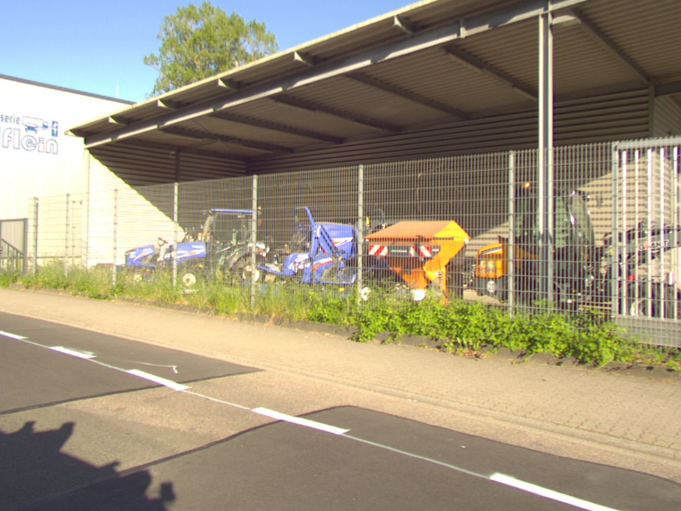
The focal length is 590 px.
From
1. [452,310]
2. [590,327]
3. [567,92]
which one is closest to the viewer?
[590,327]

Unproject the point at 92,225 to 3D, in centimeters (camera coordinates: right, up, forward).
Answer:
(-830, 94, 1917)

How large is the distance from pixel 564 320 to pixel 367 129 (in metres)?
13.9

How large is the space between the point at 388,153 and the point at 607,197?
13.0m

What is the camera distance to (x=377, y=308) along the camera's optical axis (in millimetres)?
9136

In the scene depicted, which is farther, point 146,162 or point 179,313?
point 146,162

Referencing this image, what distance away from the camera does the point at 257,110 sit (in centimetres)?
1692

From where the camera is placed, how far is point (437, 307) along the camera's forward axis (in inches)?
338

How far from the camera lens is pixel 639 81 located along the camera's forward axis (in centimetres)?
1533

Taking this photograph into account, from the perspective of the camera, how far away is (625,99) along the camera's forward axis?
1553cm

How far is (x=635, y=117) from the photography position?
15359 mm

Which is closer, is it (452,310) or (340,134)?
(452,310)

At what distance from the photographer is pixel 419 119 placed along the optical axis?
19.1m

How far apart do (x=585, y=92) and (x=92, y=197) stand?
50.3ft

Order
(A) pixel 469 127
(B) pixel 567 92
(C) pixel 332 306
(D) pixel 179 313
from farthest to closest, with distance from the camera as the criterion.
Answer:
(A) pixel 469 127 → (B) pixel 567 92 → (D) pixel 179 313 → (C) pixel 332 306

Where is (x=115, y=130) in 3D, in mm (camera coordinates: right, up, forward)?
(-6931, 3716, 17548)

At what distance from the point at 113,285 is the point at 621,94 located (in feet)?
45.0

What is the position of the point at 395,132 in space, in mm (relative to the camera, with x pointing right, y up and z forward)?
(1827, 4045, 19826)

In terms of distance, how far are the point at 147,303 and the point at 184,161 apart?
35.5 feet

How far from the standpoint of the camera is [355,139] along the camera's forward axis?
20.9 metres

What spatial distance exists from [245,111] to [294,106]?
210 centimetres

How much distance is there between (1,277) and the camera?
1792 cm

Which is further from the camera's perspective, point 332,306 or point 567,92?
point 567,92
